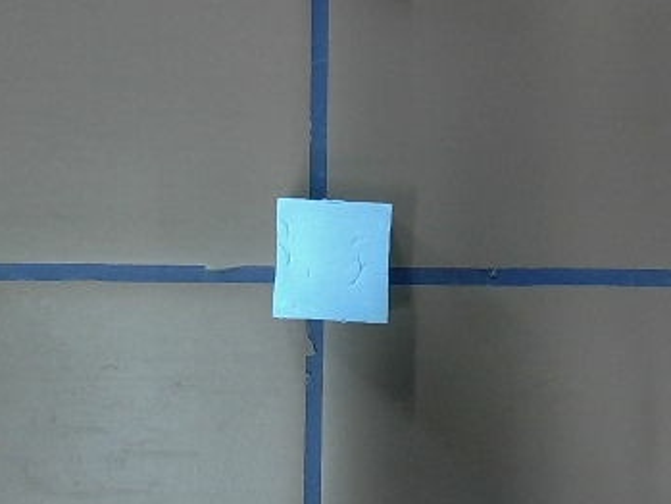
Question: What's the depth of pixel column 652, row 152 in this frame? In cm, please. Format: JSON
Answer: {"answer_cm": 51.1}

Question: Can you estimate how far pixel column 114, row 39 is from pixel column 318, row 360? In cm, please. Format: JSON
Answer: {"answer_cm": 21.5}

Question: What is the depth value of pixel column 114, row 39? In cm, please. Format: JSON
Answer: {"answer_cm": 50.5}

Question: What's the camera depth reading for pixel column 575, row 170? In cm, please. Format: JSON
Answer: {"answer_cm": 51.1}

